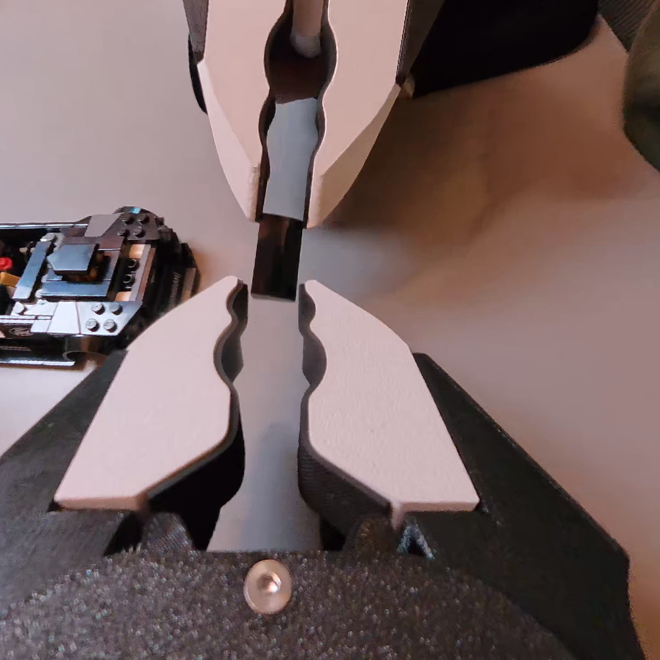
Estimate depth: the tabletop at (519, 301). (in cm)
Maybe 18.5 cm.
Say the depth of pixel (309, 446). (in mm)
73 mm.
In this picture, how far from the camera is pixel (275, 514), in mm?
Its depth is about 150 mm.
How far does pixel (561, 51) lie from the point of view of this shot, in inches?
9.8 in or so.
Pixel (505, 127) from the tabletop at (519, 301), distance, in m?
0.110 m or so.
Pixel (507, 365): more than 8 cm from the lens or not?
yes
